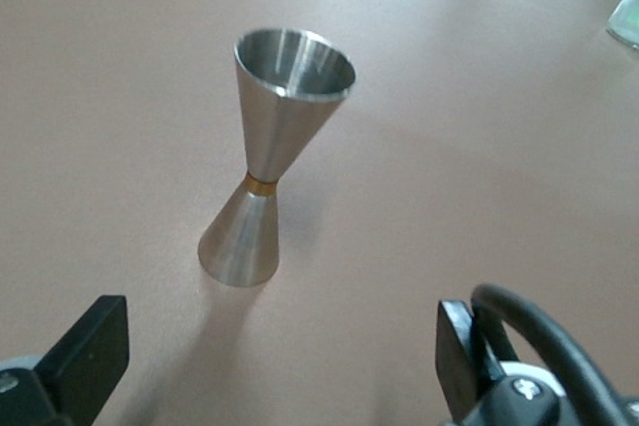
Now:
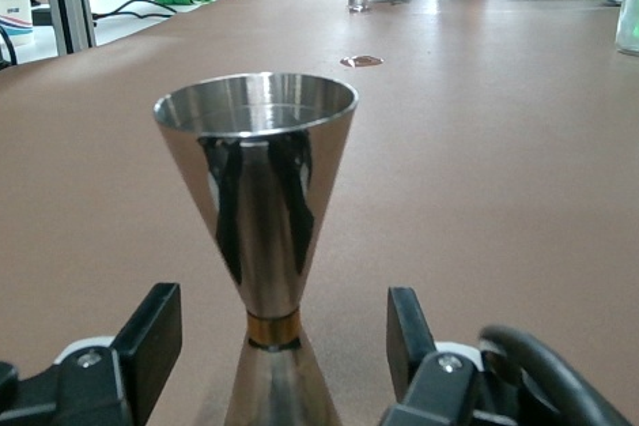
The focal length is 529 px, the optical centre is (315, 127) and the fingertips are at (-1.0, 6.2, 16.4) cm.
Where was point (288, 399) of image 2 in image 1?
[254, 227]
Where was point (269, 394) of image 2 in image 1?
[244, 220]
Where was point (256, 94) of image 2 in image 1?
[297, 54]
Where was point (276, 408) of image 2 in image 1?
[246, 230]
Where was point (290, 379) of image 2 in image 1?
[259, 216]
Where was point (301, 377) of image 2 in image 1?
[265, 217]
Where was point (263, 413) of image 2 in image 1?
[237, 229]
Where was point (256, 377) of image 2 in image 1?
[239, 208]
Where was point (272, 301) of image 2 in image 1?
[265, 172]
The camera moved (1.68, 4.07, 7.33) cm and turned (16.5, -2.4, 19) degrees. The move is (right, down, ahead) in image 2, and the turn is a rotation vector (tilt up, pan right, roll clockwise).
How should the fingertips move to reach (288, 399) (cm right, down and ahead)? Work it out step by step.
In image 1: (254, 227)
Lens distortion: small
Without the rotation = (254, 227) rotated by (-16.5, 2.4, -19) degrees = (337, 408)
Disparity in x = 337 − 288 = 49 px
Pixels from centre = 337 − 315 = 22 px
Depth = (focal length × move right − pixels from centre × move ahead) / disparity = (529 × 1.68 − 22 × 7.33) / 49 = (888.72 − 161.26) / 49 = 727.46 / 49 = 14.8 cm
Right of the camera = (x − centre x) × depth / focal length = (288 − 315) × 14.8 / 529 = -0.8 cm
Down from the camera = (y − centre y) × depth / focal length = (399 − 127) × 14.8 / 529 = 7.6 cm
From the fingertips = (right, down, depth) − fingertips = (-0.8, 7.6, 14.8) − (-1.0, 6.2, 16.4) = (0.2, 1.4, -1.6) cm
Would closing now pinch that exact spot? maybe
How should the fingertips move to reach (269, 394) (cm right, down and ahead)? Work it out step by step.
In image 1: (244, 220)
Lens distortion: small
Without the rotation = (244, 220) rotated by (-16.5, 2.4, -19) degrees = (324, 404)
Disparity in x = 324 − 269 = 55 px
Pixels from centre = 324 − 315 = 9 px
Depth = (focal length × move right − pixels from centre × move ahead) / disparity = (529 × 1.68 − 9 × 7.33) / 55 = (888.72 − 65.97) / 55 = 822.75 / 55 = 15.0 cm
Right of the camera = (x − centre x) × depth / focal length = (269 − 315) × 15.0 / 529 = -1.3 cm
Down from the camera = (y − centre y) × depth / focal length = (394 − 127) × 15.0 / 529 = 7.6 cm
From the fingertips = (right, down, depth) − fingertips = (-1.3, 7.6, 15.0) − (-1.0, 6.2, 16.4) = (-0.3, 1.4, -1.4) cm
Would closing now pinch that exact spot? maybe
